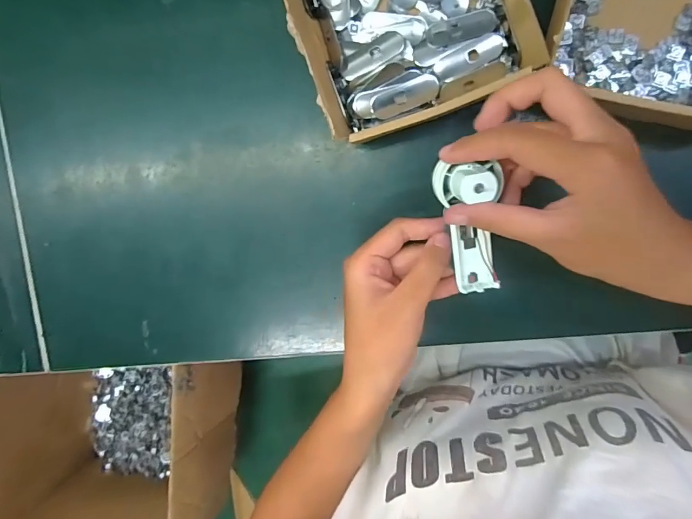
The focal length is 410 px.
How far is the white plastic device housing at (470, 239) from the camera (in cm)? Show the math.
Edge pixels: (469, 162), (467, 294)
True size ≈ 8.2 cm
Apparent size = √((469 − 467)² + (294 − 162)²) = 132 px
Distance from the camera = focal length × true size / apparent size = 410 × 8.2 / 132 = 25.5 cm
